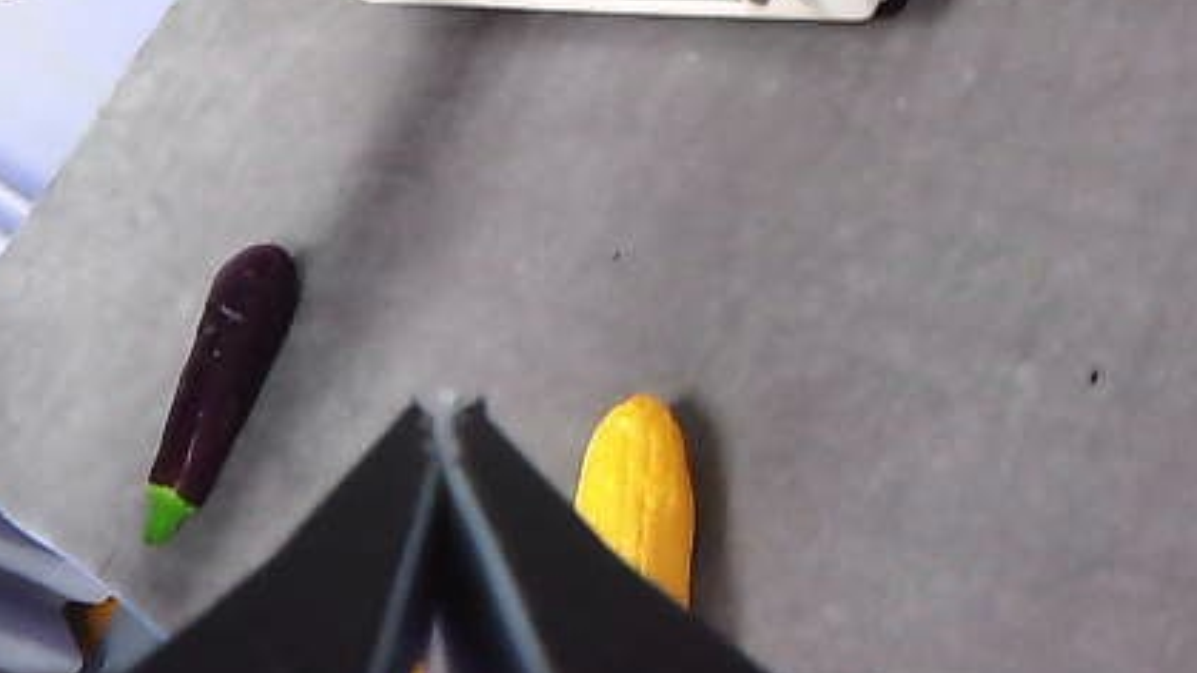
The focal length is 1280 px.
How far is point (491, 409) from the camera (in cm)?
59.4
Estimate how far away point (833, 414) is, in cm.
48.9
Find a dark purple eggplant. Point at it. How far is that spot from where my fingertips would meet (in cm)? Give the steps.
Where the fingertips would meet: pixel (451, 432), depth ≈ 13.4 cm
Dark purple eggplant: pixel (223, 357), depth ≈ 67.7 cm
Ahead = object depth - fingertip depth = 67.7 - 13.4 = 54.3 cm
Right of the fingertips ≈ -12.1 cm
Down from the fingertips ≈ 6.6 cm
Distance = √(ahead² + right² + down²) = √(54.3² + (-12.1)² + 6.6²) = 56.0 cm
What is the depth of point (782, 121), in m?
0.580
